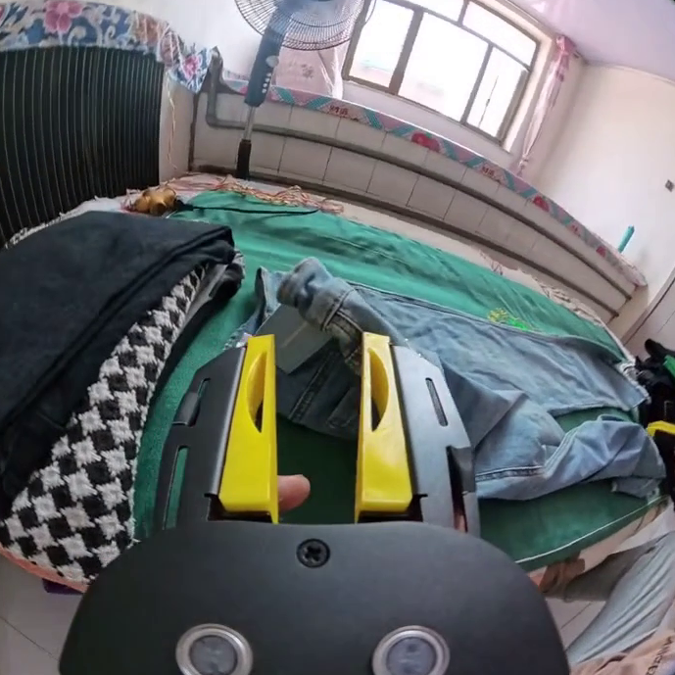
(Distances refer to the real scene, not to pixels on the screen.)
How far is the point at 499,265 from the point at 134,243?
1.171 m

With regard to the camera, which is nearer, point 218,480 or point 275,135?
point 218,480

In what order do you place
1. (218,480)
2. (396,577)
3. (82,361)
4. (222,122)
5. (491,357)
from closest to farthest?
1. (396,577)
2. (218,480)
3. (82,361)
4. (491,357)
5. (222,122)

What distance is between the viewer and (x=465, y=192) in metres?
1.333

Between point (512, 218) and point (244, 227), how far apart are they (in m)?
1.590

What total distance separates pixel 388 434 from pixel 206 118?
5.451 ft

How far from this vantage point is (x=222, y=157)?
1.209 metres

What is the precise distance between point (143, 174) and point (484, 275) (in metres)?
1.150

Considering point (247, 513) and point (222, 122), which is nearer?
point (247, 513)

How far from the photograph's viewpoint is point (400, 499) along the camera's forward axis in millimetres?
63

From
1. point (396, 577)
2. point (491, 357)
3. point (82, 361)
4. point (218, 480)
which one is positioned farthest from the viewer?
point (491, 357)

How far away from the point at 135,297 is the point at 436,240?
95.1 cm

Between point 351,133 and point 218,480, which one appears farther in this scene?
point 351,133

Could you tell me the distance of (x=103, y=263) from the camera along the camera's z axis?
21.7 cm

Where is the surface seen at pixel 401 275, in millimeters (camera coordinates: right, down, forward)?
(156, -151, 656)

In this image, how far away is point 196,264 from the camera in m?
0.286

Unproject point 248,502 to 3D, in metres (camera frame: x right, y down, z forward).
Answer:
(-0.022, 0.041, 0.060)

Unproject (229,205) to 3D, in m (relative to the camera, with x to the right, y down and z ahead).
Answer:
(-0.279, -0.350, 0.643)

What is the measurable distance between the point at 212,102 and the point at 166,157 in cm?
52.5

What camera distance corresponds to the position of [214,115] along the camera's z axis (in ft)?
3.440

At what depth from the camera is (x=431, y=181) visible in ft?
4.287

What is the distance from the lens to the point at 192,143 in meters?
1.136

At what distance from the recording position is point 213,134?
112.3 cm
